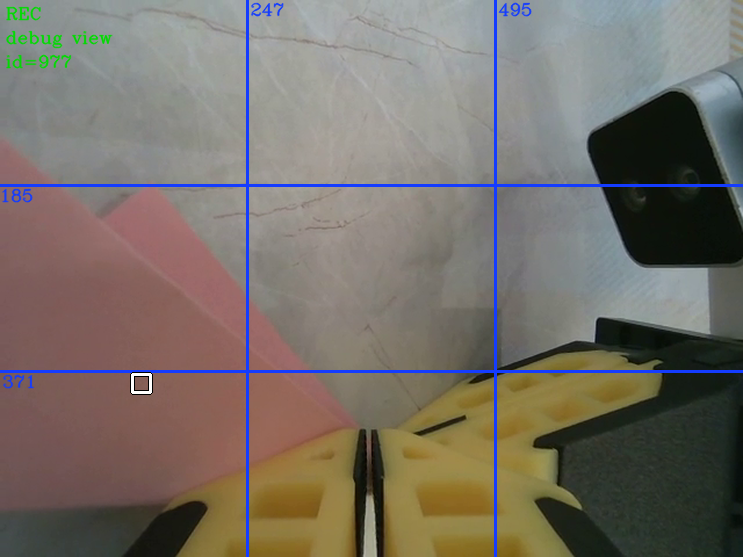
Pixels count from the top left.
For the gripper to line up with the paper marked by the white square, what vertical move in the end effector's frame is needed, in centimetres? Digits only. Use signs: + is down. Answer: -3.1
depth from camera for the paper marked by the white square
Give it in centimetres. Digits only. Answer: 6.4
